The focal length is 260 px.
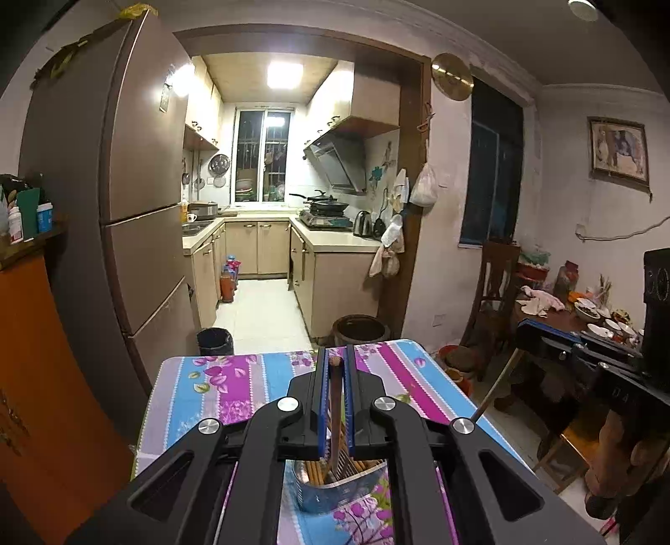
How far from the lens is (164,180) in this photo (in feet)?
2.592

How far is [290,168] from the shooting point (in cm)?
326.1

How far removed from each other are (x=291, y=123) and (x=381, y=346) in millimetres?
3364

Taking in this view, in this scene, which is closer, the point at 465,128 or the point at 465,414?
the point at 465,414

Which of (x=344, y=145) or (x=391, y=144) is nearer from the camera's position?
(x=391, y=144)

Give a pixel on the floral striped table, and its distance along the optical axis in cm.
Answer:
[234, 385], 56.4 cm

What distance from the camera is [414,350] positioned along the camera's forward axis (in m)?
0.766

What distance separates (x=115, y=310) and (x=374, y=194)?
1949 mm

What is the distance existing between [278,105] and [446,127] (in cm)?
253.2

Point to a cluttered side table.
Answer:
(586, 323)

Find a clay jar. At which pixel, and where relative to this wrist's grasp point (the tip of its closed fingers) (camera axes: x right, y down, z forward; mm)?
[359,328], offset (190, 282, 1737)

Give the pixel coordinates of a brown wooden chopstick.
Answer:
[333,419]

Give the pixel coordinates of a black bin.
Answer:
(215, 341)

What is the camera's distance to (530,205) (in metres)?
1.757

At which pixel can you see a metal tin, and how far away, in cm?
(335, 488), 25.1 cm

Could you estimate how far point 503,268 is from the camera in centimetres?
177.6

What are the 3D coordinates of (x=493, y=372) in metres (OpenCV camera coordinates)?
(1.274, 0.690, 1.692)

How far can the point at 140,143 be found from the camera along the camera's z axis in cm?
55.3

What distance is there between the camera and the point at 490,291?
1.829m

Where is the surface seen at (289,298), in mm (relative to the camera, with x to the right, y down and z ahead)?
(-483, 139, 2789)

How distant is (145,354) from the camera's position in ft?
2.245

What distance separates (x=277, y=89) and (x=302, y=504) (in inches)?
132.02

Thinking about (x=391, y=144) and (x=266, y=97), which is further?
(x=266, y=97)
